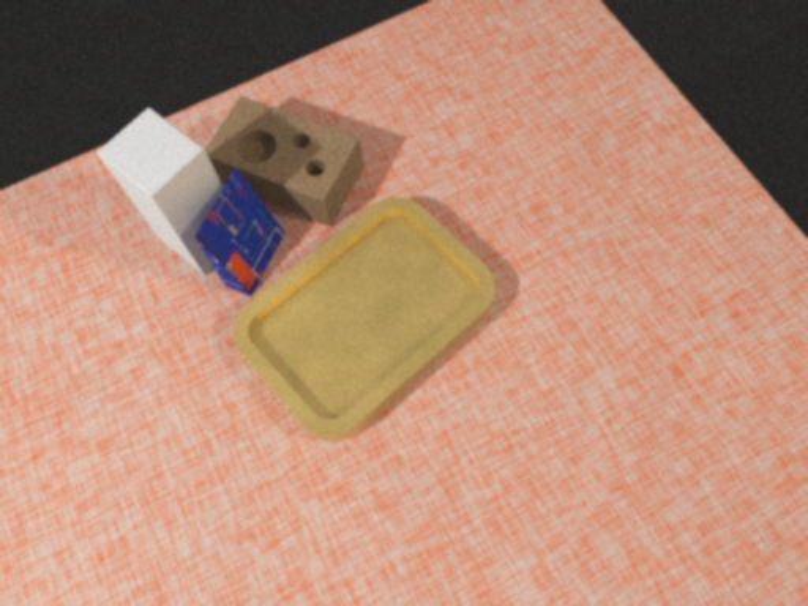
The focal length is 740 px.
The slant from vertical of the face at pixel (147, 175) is 90 deg.
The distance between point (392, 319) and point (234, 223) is 4.2 inches.
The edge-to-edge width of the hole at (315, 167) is 0.5 inches.
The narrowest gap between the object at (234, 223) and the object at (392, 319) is 0.4 inches.
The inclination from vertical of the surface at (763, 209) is 90 deg.
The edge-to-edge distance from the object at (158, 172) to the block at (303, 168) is 0.6 inches.
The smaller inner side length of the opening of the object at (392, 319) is 3.1 inches.
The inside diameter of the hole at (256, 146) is 1.0 inches.
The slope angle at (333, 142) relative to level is 0 deg.
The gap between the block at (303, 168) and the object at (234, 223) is 0.6 inches.
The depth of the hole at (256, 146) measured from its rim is 0.4 inches.
